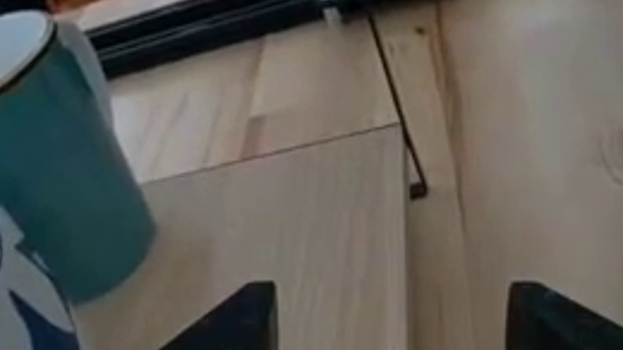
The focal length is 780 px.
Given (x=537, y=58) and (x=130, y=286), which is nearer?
(x=130, y=286)

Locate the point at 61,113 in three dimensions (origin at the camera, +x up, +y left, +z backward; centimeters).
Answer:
(2.6, 10.7, -33.7)

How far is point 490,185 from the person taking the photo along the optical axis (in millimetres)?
413

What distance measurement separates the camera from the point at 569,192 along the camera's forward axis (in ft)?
1.28

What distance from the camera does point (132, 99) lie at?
24.75 inches

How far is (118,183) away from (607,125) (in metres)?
0.26

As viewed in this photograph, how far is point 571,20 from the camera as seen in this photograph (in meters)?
0.51

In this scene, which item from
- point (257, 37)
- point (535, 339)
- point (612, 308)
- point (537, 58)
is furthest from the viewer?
point (257, 37)

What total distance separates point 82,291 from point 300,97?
22.9 centimetres

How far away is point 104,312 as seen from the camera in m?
0.37

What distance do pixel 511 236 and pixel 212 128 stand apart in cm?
24.9

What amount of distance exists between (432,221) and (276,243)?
9.0 centimetres

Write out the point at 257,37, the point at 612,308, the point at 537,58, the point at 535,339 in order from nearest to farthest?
the point at 535,339, the point at 612,308, the point at 537,58, the point at 257,37

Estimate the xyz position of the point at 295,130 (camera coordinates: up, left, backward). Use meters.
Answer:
(0.029, 0.010, -0.517)

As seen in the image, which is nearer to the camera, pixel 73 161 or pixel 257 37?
pixel 73 161

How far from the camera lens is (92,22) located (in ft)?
2.53

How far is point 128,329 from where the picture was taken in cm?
35.7

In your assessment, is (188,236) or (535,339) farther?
(188,236)

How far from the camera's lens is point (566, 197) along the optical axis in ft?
1.27

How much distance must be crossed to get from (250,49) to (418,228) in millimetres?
280

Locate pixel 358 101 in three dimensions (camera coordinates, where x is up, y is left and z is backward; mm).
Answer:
(48, -31, -518)

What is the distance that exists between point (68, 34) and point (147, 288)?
124mm

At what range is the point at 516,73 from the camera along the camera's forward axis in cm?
48.5
